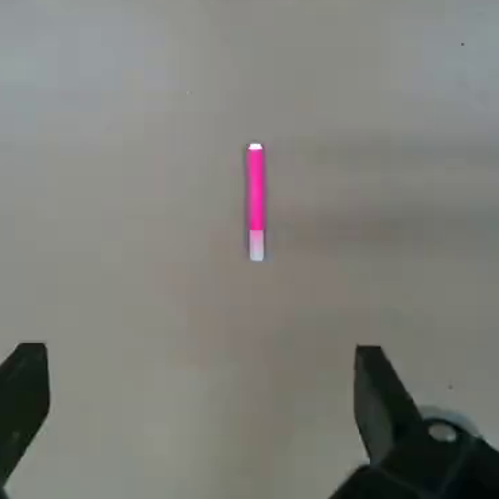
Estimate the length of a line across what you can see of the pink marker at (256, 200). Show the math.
True size: about 13.4 cm
Opposite edges: (256, 143), (256, 261)
Size in pixels = 261 - 143 = 118 px
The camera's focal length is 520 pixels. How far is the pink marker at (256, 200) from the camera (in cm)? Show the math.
Distance from the camera = focal length * true size / size in pixels = 520 * 13.4 / 118 = 59.1 cm
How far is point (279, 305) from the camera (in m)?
0.61
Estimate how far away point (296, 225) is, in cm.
59.5
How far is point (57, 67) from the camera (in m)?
0.56
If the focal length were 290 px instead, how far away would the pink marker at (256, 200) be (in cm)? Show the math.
Distance from the camera = focal length * true size / size in pixels = 290 * 13.4 / 118 = 32.9 cm
